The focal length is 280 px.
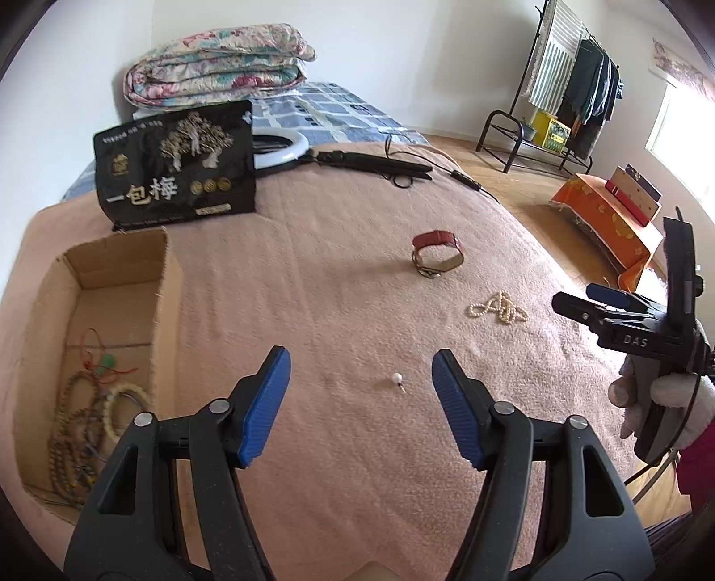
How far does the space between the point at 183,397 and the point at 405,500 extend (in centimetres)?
19.3

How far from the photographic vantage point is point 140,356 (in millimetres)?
185

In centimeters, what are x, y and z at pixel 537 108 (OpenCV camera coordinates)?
(140.9, -136.4, 150.5)

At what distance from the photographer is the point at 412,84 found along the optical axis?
4.705 feet

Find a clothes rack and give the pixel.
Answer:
(559, 89)

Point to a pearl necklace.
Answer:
(498, 308)

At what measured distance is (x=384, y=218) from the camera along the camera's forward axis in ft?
1.250

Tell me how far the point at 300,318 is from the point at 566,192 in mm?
1732

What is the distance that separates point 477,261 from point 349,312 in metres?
0.198

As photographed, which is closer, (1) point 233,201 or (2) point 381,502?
(2) point 381,502

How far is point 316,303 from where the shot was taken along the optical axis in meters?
0.265

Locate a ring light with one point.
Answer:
[282, 147]

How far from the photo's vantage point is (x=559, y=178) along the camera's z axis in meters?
1.970

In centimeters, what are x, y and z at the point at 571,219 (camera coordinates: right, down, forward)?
(133.0, -39.2, 131.2)

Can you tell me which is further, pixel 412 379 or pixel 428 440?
pixel 412 379

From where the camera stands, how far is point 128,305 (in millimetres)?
213

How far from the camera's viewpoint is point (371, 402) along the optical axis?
0.687ft

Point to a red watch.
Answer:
(437, 251)

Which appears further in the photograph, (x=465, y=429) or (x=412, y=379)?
(x=412, y=379)

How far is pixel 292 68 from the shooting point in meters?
0.800

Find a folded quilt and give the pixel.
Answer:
(215, 63)

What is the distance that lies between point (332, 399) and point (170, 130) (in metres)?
0.348

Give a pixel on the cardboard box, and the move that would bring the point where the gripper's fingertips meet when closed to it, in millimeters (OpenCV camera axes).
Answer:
(167, 285), offset (-156, -32, 57)
